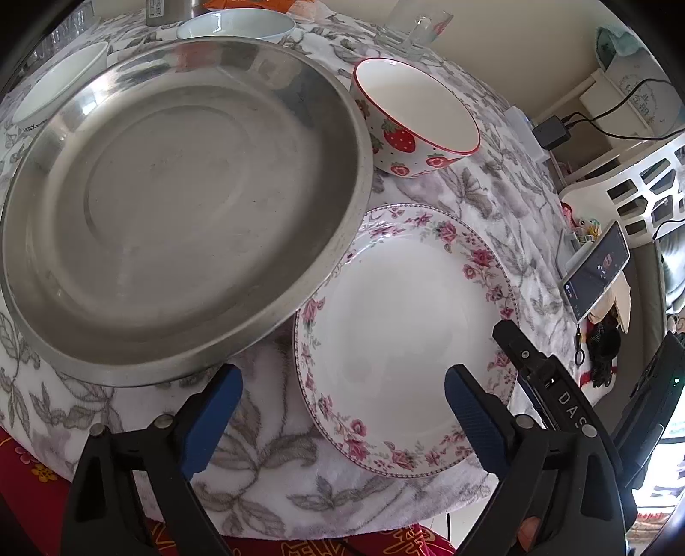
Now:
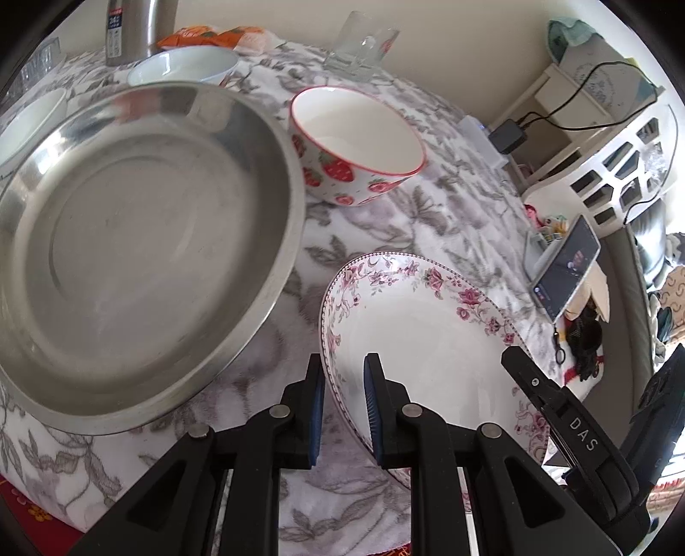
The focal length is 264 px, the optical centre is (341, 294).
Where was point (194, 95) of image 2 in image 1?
[254, 50]
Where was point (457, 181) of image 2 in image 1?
[502, 168]
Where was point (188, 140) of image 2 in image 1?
[244, 94]
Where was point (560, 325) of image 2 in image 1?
[583, 326]
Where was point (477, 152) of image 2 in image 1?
[520, 143]
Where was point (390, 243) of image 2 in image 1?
hidden
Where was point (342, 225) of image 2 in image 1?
[395, 194]
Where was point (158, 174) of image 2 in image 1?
[211, 123]
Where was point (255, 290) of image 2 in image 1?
[321, 242]
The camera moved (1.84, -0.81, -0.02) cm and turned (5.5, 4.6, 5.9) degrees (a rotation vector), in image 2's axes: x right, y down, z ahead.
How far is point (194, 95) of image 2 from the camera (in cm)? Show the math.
Match in image 1: (254, 50)
Lens distortion: too large to triangulate
Depth by eye ≈ 13.0 cm
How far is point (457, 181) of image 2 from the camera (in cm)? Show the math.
Match in image 1: (502, 168)
Lens distortion: too large to triangulate
Depth by eye ≈ 29.8 cm
